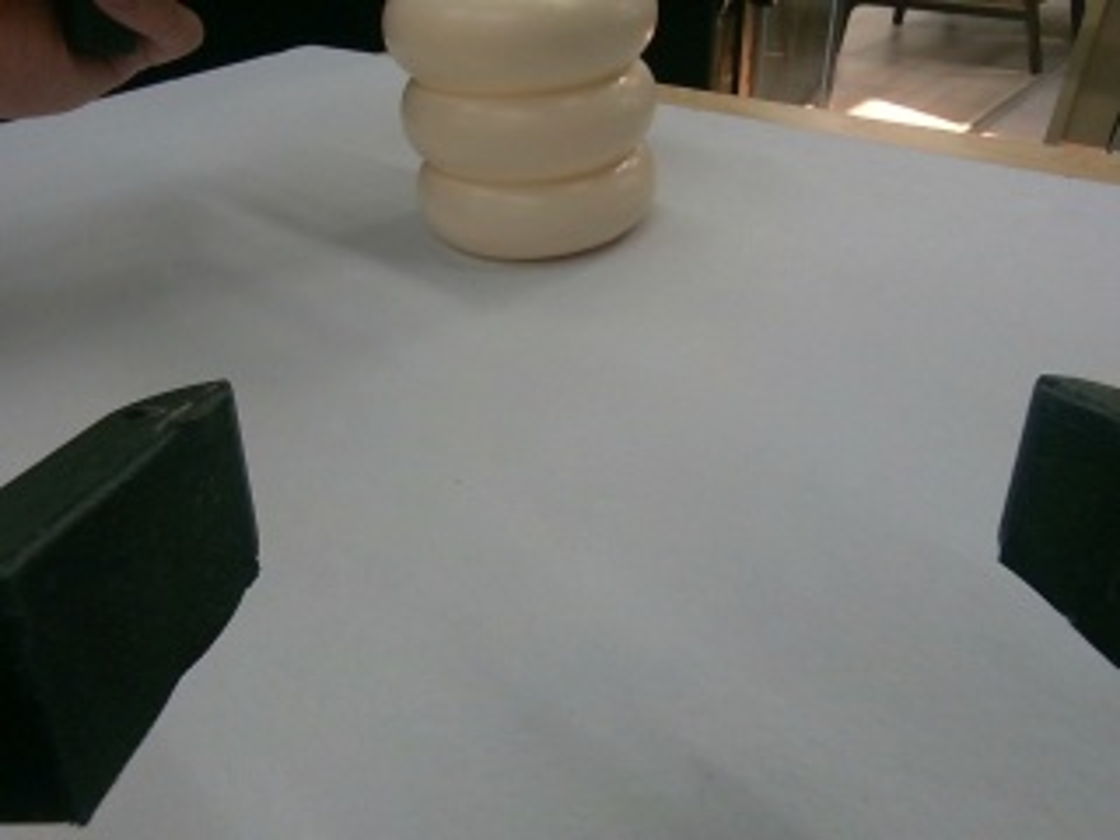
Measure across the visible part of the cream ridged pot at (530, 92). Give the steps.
Real span ~ 9.3 cm
Edge pixels: (407, 129), (649, 129)
Span in the image = 649 - 407 = 242 px
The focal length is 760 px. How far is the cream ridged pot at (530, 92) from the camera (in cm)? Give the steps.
Distance from the camera = focal length * real span / span in the image = 760 * 9.3 / 242 = 29.2 cm
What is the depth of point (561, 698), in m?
0.16
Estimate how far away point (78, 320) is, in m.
0.30
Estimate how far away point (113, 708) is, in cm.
6.5
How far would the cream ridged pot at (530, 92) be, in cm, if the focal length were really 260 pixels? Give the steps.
Distance from the camera = focal length * real span / span in the image = 260 * 9.3 / 242 = 10.0 cm
